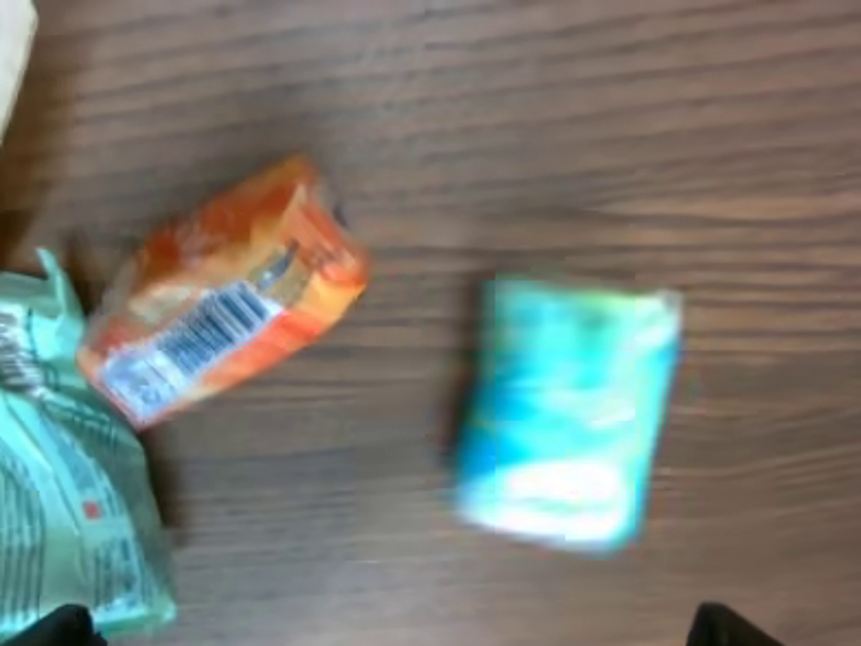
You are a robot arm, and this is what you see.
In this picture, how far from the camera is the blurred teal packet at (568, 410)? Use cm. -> About 21.1 cm from the camera.
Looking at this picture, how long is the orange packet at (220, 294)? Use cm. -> Looks like 7.1 cm.
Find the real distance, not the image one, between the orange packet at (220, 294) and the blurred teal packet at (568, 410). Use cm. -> ~10.9 cm
